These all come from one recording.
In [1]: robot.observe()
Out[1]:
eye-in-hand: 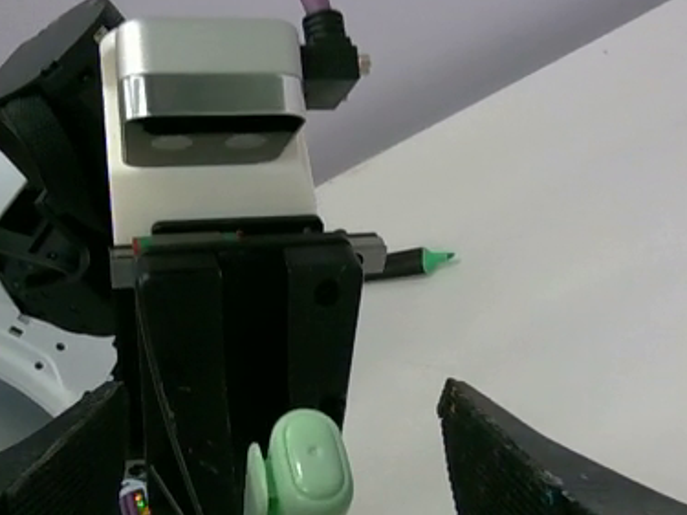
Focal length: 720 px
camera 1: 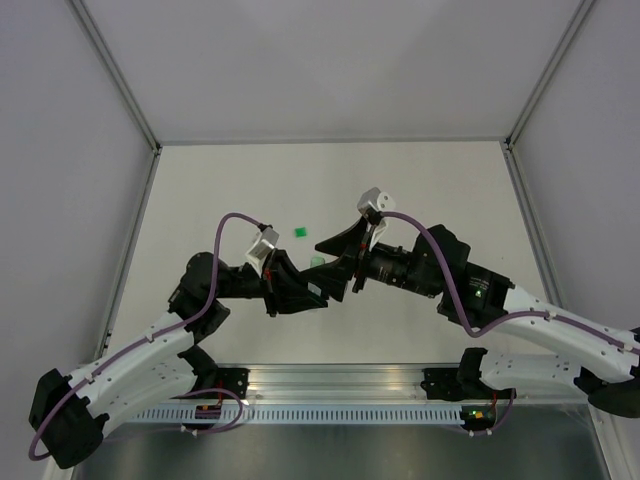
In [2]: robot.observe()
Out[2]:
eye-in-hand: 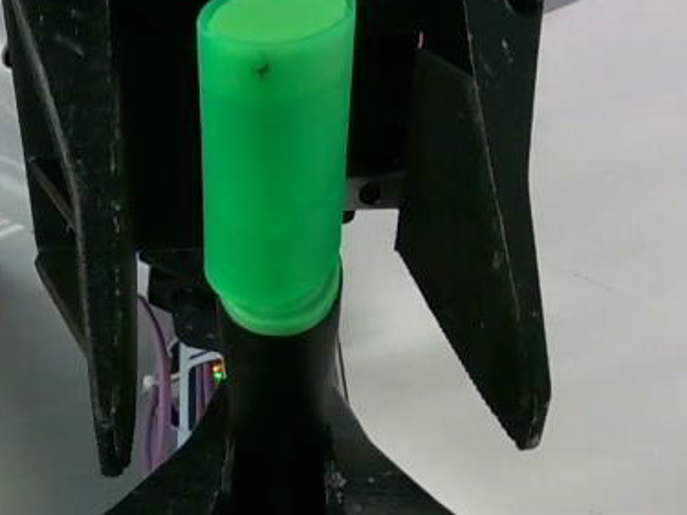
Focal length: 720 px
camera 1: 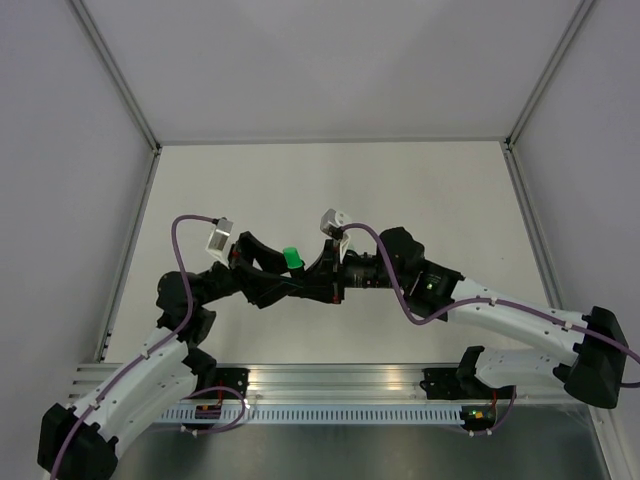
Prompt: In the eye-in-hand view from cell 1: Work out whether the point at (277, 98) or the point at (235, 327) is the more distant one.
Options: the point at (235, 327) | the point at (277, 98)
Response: the point at (235, 327)

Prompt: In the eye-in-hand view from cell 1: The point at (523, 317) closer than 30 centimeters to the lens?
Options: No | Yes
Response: No

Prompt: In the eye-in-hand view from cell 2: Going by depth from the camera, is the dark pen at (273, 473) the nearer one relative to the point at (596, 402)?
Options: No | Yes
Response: Yes

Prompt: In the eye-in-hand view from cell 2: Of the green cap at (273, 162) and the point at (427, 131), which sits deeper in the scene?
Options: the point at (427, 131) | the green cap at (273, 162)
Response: the point at (427, 131)

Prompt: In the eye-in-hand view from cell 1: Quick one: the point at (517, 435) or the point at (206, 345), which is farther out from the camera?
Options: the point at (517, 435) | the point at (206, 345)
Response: the point at (206, 345)

